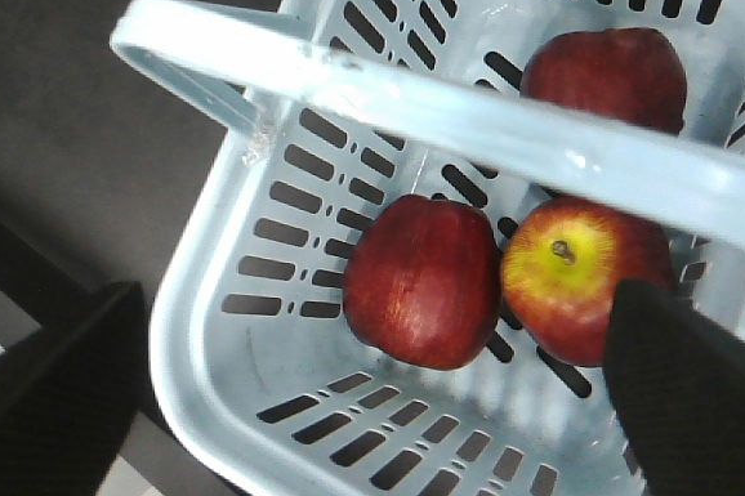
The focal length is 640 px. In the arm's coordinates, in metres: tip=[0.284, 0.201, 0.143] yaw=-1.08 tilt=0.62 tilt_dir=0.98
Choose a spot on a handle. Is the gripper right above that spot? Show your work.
Handle: at (418, 98)
Spot straight below the gripper: (499, 302)
Error right in the picture ≈ 0.006 m (as if seen from straight overhead; perspective puts the point's pixel left of the landing spot)
Error up in the picture ≈ 0.047 m
Picture right, in the arm's axes = (cos(yaw), sin(yaw)) = (cos(-1.08), sin(-1.08)) = (0.471, -0.882)
Picture up, in the arm's axes = (-sin(yaw), cos(yaw)) = (0.882, 0.471)
Move = error right * picture right + error up * picture up = 0.006 * (0.471, -0.882) + 0.047 * (0.882, 0.471) = (0.044, 0.017) m
Target = tip + move = (0.284, 0.201) + (0.044, 0.017) = (0.328, 0.218) m
Length of the move = sqrt(0.044^2 + 0.017^2) = 0.047 m
Lined up (within 0.02 m)? 0.047 >= 0.02, so no
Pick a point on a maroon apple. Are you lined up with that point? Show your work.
Maroon apple: at (420, 282)
Spot straight below the gripper: (499, 302)
Error right in the picture ≈ -0.034 m
Error up in the picture ≈ 0.009 m
Picture right, in the arm's axes = (cos(yaw), sin(yaw)) = (cos(-1.08), sin(-1.08)) = (0.471, -0.882)
Picture up, in the arm's axes = (-sin(yaw), cos(yaw)) = (0.882, 0.471)
Move = error right * picture right + error up * picture up = -0.034 * (0.471, -0.882) + 0.009 * (0.882, 0.471) = (-0.008, 0.034) m
Target = tip + move = (0.284, 0.201) + (-0.008, 0.034) = (0.276, 0.235) m
Length of the move = sqrt((-0.008)^2 + 0.034^2) = 0.035 m
Lined up (within 0.02 m)? 0.035 >= 0.02, so no
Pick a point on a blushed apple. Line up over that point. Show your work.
Blushed apple: at (579, 272)
Spot straight below the gripper: (499, 302)
Error right in the picture ≈ 0.037 m
Error up in the picture ≈ 0.014 m
Picture right, in the arm's axes = (cos(yaw), sin(yaw)) = (cos(-1.08), sin(-1.08)) = (0.471, -0.882)
Picture up, in the arm's axes = (-sin(yaw), cos(yaw)) = (0.882, 0.471)
Move = error right * picture right + error up * picture up = 0.037 * (0.471, -0.882) + 0.014 * (0.882, 0.471) = (0.030, -0.026) m
Target = tip + move = (0.284, 0.201) + (0.030, -0.026) = (0.314, 0.175) m
Length of the move = sqrt(0.030^2 + (-0.026)^2) = 0.040 m
Lined up already (within 0.02 m)? 0.040 >= 0.02, so no
